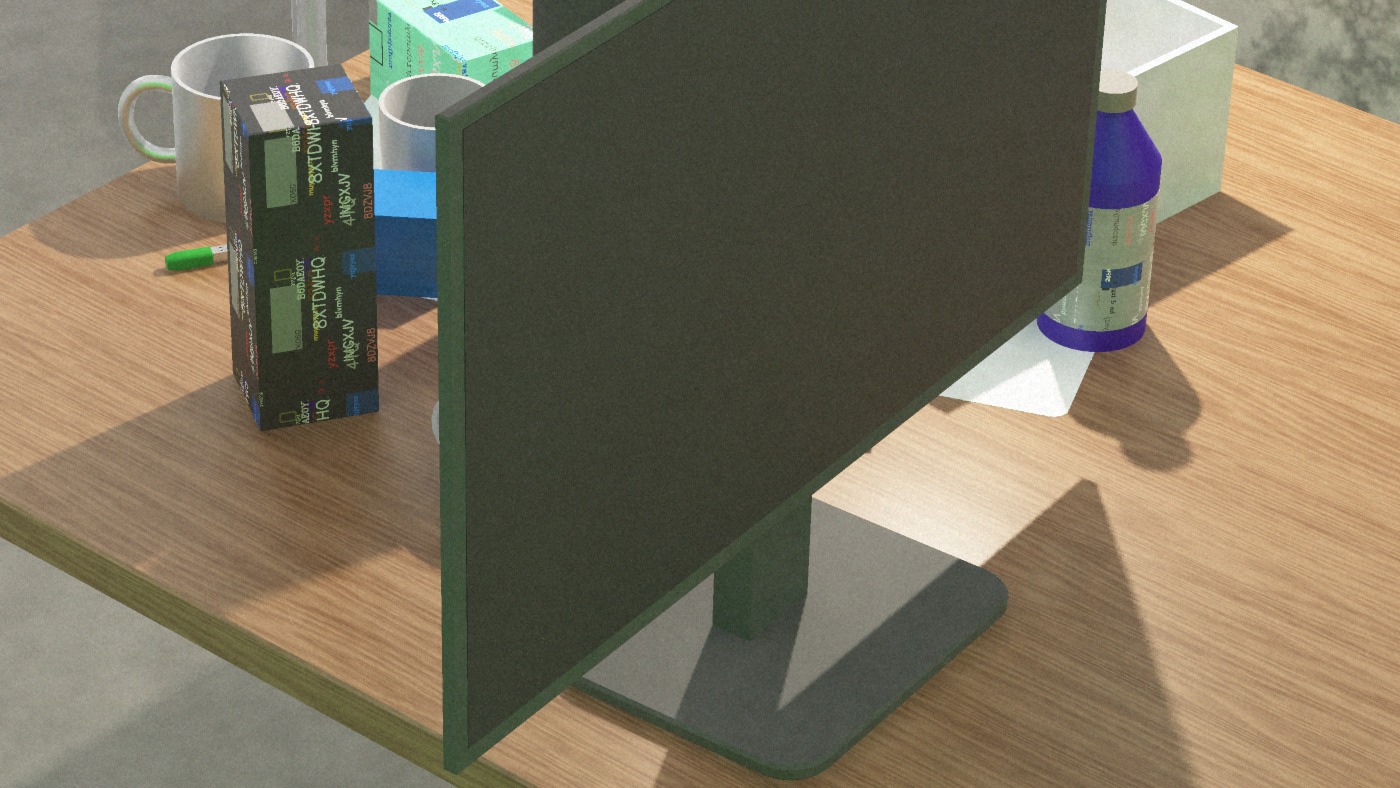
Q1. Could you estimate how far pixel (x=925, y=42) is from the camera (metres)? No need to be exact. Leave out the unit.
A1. 2.1

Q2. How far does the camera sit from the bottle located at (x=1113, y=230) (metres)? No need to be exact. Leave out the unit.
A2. 2.4

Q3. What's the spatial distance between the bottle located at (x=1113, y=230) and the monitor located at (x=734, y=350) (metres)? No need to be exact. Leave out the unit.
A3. 0.4

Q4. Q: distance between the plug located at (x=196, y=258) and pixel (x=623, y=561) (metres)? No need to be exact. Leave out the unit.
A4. 0.6

